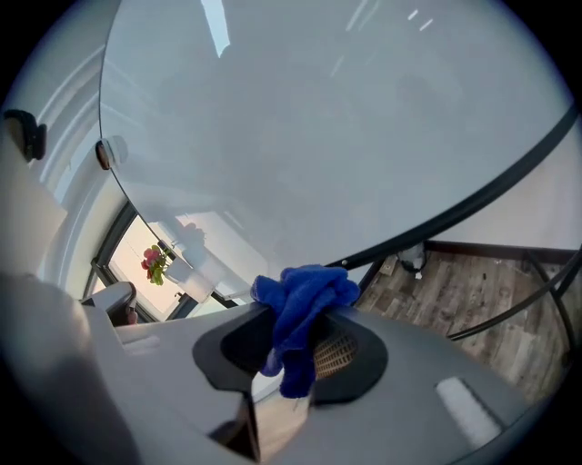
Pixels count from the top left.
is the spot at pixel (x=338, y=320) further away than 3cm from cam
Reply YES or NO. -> YES
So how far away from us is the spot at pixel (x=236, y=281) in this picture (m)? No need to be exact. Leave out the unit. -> 0.31
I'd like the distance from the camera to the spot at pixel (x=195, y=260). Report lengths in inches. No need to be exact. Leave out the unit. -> 13
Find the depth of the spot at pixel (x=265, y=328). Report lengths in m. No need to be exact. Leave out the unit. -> 0.08
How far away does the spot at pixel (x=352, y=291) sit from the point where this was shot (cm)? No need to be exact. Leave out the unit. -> 9
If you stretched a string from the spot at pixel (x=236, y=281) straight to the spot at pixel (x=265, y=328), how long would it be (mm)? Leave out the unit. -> 259
